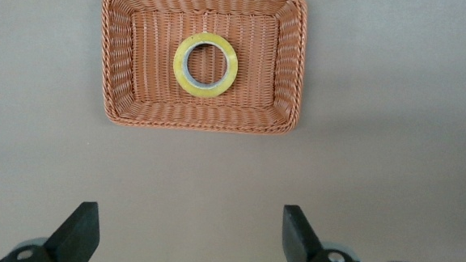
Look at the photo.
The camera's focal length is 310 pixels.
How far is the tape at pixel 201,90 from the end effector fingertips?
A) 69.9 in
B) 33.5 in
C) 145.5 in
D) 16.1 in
D
